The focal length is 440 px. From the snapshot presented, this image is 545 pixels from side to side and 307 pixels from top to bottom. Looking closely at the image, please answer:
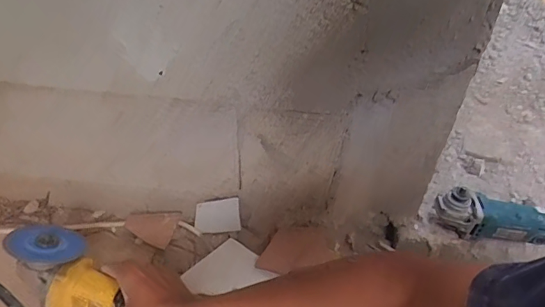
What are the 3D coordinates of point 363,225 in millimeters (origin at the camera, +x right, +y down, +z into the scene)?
(161, 127, 776)

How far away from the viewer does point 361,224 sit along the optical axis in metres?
0.78

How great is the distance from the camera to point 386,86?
609 mm

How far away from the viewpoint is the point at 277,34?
22.85 inches

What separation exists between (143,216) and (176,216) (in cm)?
5.7

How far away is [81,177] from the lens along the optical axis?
2.596 feet

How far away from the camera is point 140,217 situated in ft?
2.58

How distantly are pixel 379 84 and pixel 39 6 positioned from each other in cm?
47.2

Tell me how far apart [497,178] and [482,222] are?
348 mm

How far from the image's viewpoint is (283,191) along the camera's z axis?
2.488 ft

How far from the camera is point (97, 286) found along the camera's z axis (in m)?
0.59

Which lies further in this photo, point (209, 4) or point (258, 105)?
point (258, 105)

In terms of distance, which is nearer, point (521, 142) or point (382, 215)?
point (382, 215)

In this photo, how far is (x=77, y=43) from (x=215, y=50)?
0.20 meters

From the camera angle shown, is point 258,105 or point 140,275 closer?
point 140,275

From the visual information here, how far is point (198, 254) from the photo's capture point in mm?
789

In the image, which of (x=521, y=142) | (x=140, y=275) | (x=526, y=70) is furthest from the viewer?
(x=526, y=70)

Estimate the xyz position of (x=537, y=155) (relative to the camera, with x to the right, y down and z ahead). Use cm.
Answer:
(64.9, 0.5, 108.1)

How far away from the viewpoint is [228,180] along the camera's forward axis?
758 millimetres

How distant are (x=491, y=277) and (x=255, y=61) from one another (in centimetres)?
40.7

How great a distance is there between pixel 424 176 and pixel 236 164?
306mm

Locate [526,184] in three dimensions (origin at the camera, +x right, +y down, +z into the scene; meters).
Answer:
(0.579, 0.071, 1.002)

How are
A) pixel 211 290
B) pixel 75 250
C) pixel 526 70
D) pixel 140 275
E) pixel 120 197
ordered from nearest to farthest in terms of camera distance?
pixel 140 275 → pixel 75 250 → pixel 211 290 → pixel 120 197 → pixel 526 70
